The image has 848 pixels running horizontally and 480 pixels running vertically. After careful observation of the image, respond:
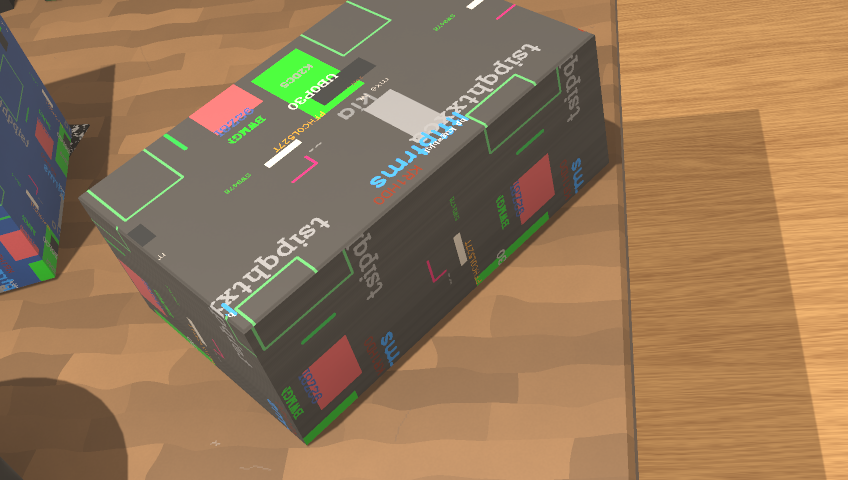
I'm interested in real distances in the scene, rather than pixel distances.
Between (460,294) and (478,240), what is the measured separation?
0.020m

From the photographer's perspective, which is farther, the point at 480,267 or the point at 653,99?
the point at 653,99

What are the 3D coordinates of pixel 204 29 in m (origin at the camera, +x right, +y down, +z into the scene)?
(-0.109, -0.104, 0.501)

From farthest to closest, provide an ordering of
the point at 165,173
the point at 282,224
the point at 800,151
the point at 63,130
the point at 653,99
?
the point at 653,99, the point at 800,151, the point at 63,130, the point at 165,173, the point at 282,224

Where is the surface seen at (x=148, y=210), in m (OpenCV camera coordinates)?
(-0.088, -0.009, 0.321)

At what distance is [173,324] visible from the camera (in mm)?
360

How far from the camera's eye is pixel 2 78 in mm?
401

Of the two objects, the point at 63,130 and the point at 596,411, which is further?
the point at 63,130

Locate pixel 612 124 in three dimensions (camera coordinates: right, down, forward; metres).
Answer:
(0.073, -0.045, 0.391)

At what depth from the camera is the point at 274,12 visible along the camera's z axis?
497mm

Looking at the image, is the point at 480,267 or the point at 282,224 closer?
the point at 282,224

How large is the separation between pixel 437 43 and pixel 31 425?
0.194 meters

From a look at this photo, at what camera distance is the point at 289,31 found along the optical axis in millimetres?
483

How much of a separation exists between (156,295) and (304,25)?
0.187 metres

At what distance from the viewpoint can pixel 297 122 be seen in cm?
33.6

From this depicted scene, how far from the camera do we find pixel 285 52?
1.196 ft

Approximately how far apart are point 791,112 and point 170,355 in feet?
4.019

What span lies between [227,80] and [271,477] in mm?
216

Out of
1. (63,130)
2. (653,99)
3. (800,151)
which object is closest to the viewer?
(63,130)

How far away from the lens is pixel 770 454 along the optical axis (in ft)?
3.508

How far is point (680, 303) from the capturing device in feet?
4.021

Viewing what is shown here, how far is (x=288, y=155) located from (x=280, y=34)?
0.575 feet

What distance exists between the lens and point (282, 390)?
30.0 cm
